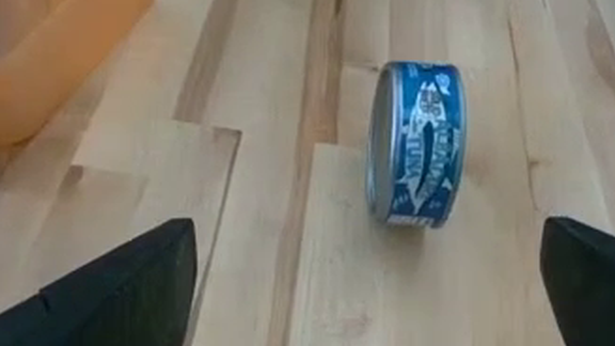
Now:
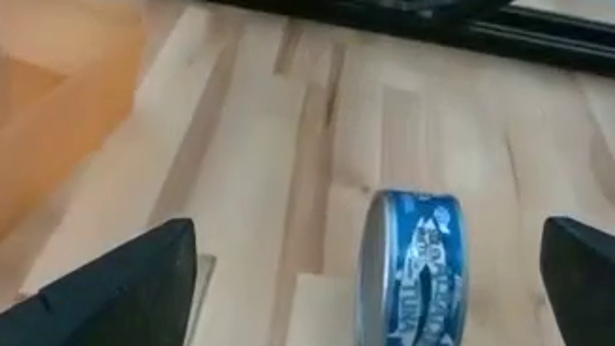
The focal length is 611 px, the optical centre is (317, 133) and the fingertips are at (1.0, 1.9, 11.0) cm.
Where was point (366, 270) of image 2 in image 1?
[376, 133]
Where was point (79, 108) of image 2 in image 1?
[107, 0]
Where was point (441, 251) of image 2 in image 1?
[441, 109]
